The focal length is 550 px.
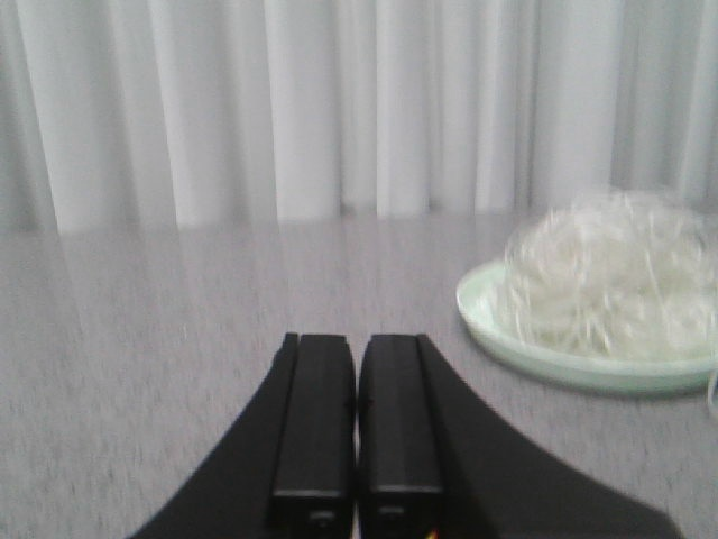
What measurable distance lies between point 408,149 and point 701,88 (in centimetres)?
36.7

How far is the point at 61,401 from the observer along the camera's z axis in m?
0.321

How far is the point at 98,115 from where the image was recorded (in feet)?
2.286

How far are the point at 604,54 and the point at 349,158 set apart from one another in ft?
1.097

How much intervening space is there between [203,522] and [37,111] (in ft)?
2.400

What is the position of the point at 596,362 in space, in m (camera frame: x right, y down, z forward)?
(0.129, 0.064, 0.301)

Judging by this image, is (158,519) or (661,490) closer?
(158,519)

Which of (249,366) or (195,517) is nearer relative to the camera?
(195,517)

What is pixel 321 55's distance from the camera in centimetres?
67.2

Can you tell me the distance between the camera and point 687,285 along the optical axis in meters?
0.333

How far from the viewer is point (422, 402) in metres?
0.094

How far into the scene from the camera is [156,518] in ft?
0.209

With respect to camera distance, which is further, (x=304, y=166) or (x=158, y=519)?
(x=304, y=166)

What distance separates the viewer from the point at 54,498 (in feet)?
0.803

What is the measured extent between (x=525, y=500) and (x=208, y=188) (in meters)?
0.689

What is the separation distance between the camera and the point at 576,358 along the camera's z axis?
301mm

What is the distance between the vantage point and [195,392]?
1.063 feet

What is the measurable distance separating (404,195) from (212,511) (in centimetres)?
66.4

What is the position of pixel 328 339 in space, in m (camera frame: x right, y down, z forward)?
(-0.006, 0.019, 0.112)

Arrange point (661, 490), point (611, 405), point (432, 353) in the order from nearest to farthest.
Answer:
1. point (432, 353)
2. point (661, 490)
3. point (611, 405)

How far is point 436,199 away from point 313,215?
0.568 ft

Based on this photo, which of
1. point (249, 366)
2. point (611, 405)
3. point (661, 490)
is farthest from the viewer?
point (249, 366)

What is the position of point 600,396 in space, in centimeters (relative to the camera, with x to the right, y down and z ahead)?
(13.3, 8.4, 30.6)
